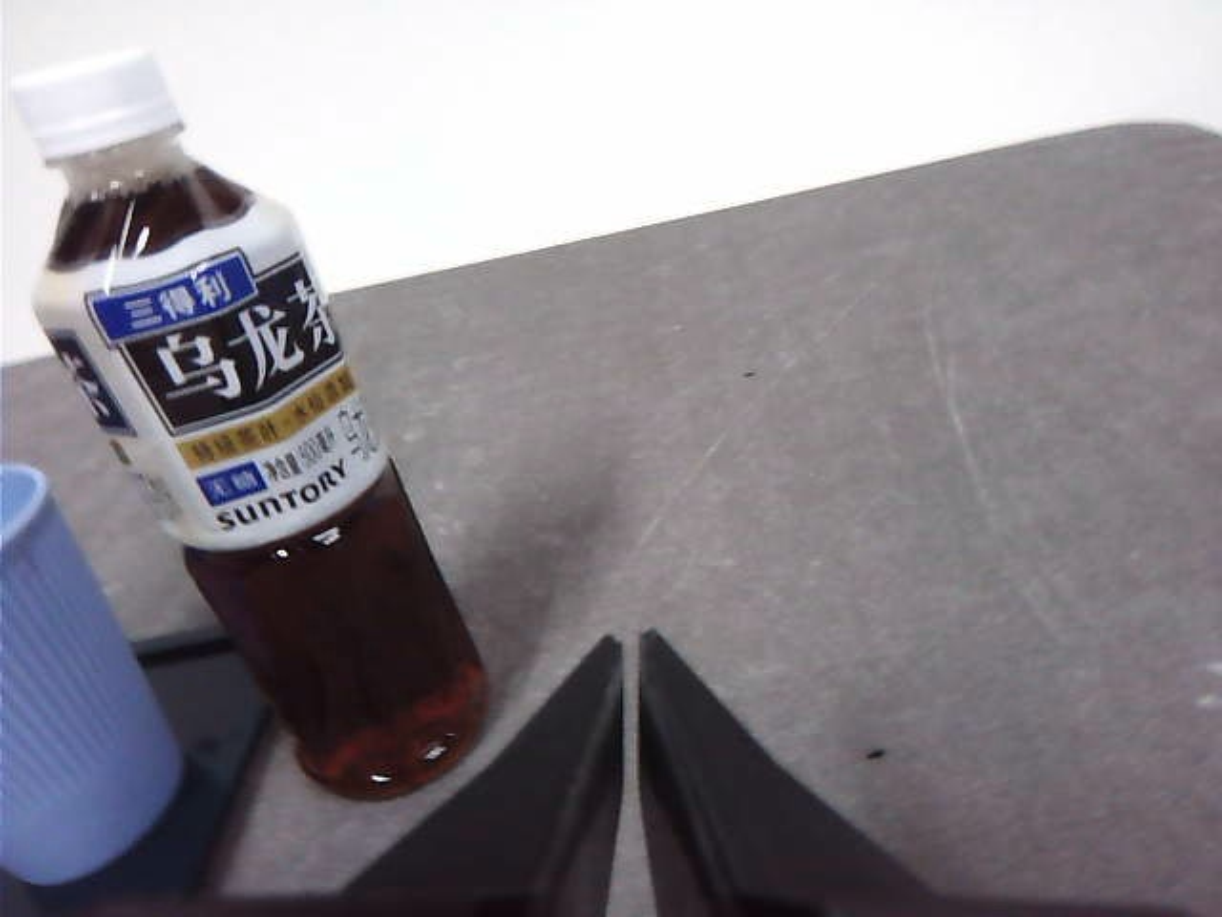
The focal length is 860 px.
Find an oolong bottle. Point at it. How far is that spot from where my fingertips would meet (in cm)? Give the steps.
Where the fingertips would meet: at (633, 662), depth ≈ 12.3 cm
Oolong bottle: at (268, 440), depth ≈ 20.5 cm
Forward = object depth - fingertip depth = 20.5 - 12.3 = 8.2 cm
Right of the fingertips ≈ -8.6 cm
Down from the fingertips ≈ -3.3 cm
Straight-line distance = sqrt(forward^2 + right^2 + down^2) = sqrt(8.2^2 + (-8.6)^2 + (-3.3)^2) = 12.3 cm
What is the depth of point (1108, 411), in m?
0.358
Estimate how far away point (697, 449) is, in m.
0.397
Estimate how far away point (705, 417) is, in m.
0.422
